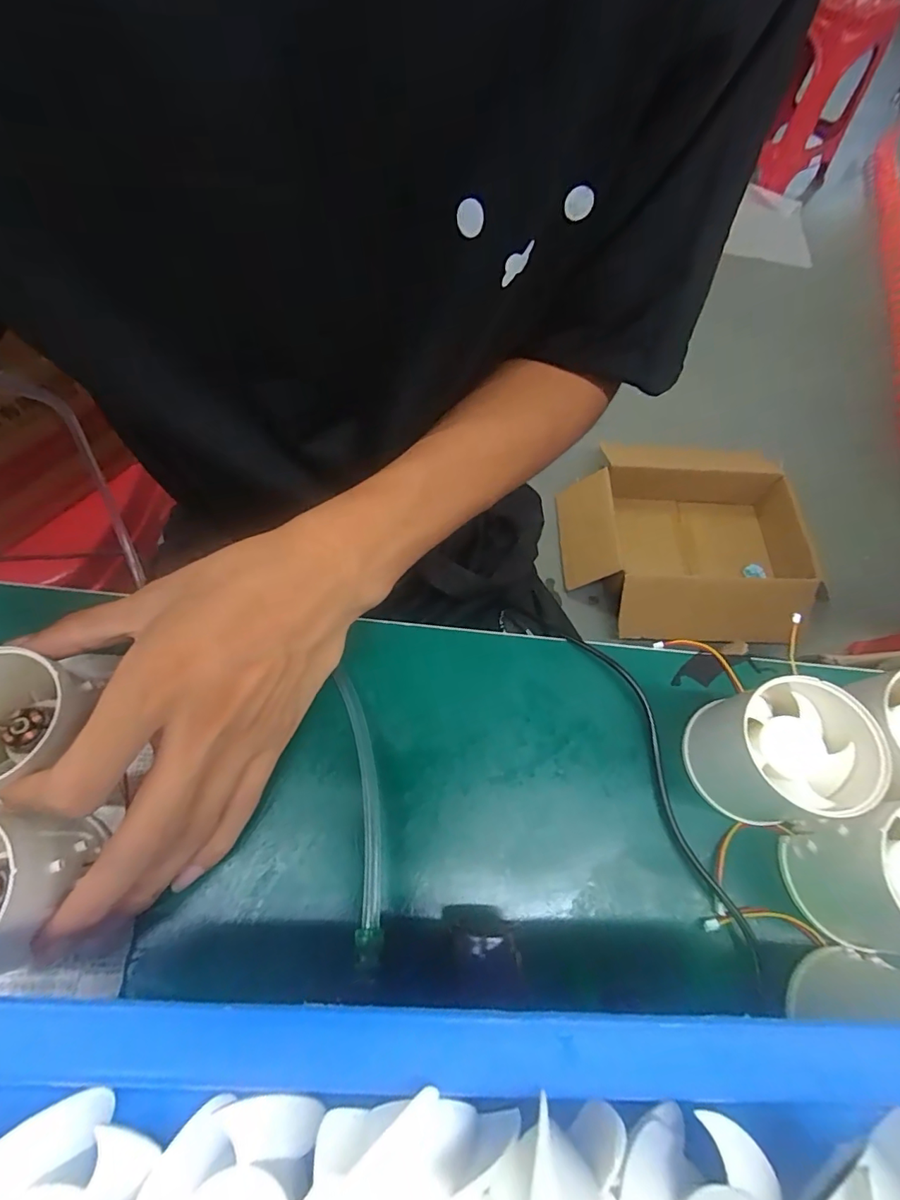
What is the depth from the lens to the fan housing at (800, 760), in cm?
20.6
